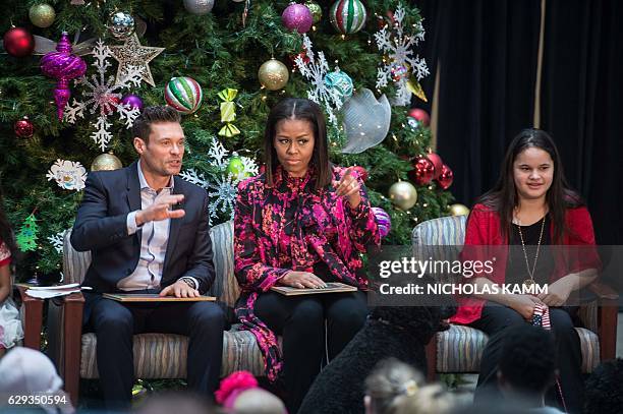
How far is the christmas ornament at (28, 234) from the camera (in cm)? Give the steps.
Endpoints: (32, 212), (32, 251)
Actual size ≈ 19.9 cm
Size in the image = 251 − 212 = 39 px
Focal length ≈ 1950 px
Distance = focal length × actual size ÷ size in the image = 1950 × 19.9 ÷ 39 = 995.0 cm
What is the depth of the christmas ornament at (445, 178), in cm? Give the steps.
Endpoints: (449, 167), (441, 188)
Actual size ≈ 14.4 cm
Size in the image = √((449 − 441)² + (188 − 167)²) = 22 px
Distance = focal length × actual size ÷ size in the image = 1950 × 14.4 ÷ 22 = 1276.4 cm
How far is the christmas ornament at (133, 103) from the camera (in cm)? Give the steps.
Endpoints: (121, 98), (143, 106)
Actual size ≈ 12.1 cm
Size in the image = √((143 − 121)² + (106 − 98)²) = 23 px
Distance = focal length × actual size ÷ size in the image = 1950 × 12.1 ÷ 23 = 1025.9 cm
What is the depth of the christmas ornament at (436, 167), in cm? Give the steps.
Endpoints: (429, 152), (437, 179)
Actual size ≈ 17.1 cm
Size in the image = √((437 − 429)² + (179 − 152)²) = 28 px
Distance = focal length × actual size ÷ size in the image = 1950 × 17.1 ÷ 28 = 1190.9 cm
